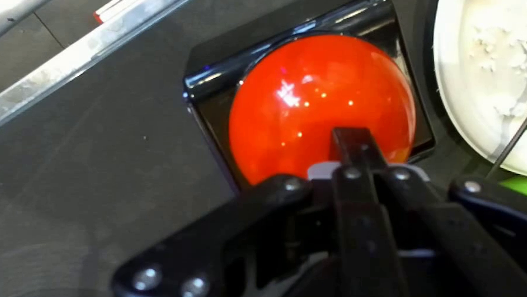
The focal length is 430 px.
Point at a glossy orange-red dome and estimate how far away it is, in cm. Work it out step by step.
Position in the image: (326, 83)
Edge pixels: (229, 119), (410, 90)
Apparent size = sqrt((410 - 229)**2 + (119 - 90)**2) = 183 px
Real size ~ 8.0 cm
Distance from the camera = focal length * real size / apparent size = 430 * 8.0 / 183 = 18.8 cm
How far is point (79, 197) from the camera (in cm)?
29.6
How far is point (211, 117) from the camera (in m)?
0.204
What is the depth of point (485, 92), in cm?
29.2
